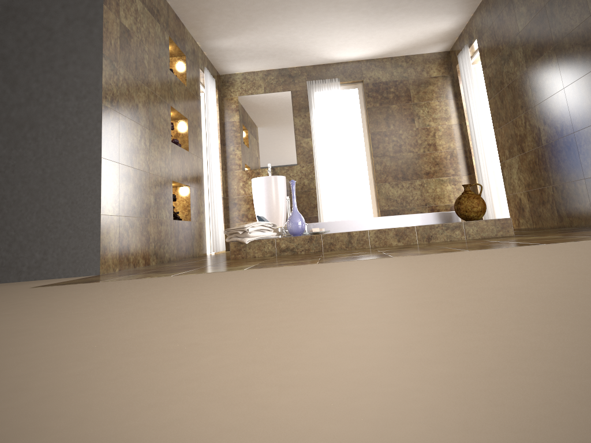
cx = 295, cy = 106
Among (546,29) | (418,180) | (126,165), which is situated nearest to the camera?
(126,165)

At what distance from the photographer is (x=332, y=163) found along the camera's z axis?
685cm

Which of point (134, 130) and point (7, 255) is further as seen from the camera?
point (134, 130)

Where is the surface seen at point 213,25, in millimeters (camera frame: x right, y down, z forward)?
(-924, -919, 5644)

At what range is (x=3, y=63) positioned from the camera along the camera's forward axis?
3390 mm

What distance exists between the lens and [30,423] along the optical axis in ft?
1.36

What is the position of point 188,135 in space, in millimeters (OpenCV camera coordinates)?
(-1133, 307, 5277)

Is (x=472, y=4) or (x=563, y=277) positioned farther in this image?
(x=472, y=4)

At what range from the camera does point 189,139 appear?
5280mm

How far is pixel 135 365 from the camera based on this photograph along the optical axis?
1.93 feet

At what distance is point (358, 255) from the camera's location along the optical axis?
2646mm

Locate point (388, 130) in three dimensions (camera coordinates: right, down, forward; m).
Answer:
(1.30, 0.32, 6.94)

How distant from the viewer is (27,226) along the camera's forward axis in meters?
3.10

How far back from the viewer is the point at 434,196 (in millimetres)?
6677

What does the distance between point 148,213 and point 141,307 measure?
2861 millimetres

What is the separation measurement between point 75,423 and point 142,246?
3.52m

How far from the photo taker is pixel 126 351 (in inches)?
26.5

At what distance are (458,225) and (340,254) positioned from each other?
108cm

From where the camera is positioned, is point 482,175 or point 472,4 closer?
point 472,4

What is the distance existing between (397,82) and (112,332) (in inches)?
257

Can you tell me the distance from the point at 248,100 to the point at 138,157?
3450mm

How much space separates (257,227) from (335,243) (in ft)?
1.87

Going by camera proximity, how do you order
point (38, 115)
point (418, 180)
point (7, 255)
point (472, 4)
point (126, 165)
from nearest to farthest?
point (7, 255)
point (38, 115)
point (126, 165)
point (472, 4)
point (418, 180)
